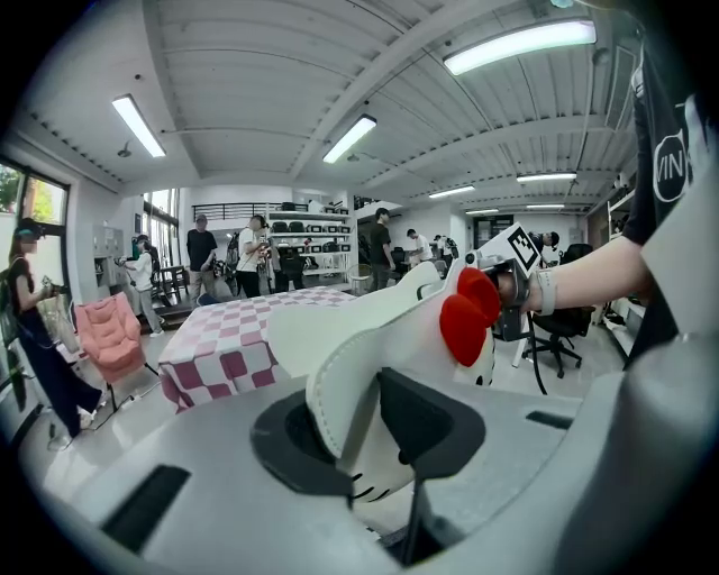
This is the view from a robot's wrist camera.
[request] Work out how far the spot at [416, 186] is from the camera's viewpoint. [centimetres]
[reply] 448.7
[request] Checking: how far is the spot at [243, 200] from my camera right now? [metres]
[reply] 6.632
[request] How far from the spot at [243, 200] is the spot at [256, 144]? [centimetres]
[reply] 623.6
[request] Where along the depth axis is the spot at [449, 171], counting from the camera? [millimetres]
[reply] 3321
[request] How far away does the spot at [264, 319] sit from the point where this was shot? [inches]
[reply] 23.6
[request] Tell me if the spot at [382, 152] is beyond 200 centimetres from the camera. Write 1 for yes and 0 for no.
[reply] 1
